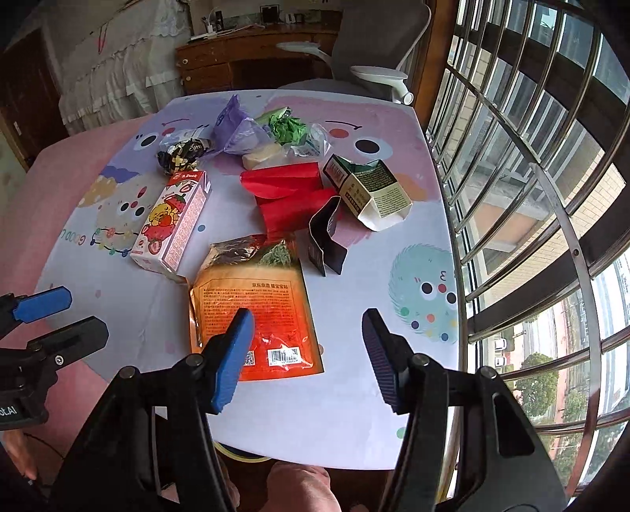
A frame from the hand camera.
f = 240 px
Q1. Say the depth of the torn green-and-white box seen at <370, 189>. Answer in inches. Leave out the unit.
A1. 10.2

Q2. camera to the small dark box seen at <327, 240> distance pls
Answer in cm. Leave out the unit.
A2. 22.6

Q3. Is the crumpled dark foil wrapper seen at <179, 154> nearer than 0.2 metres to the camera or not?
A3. Nope

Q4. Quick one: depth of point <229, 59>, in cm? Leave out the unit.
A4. 103.2

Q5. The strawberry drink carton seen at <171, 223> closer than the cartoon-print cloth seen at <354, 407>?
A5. Nope

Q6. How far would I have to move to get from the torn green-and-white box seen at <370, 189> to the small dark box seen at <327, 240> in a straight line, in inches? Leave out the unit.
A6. 3.3

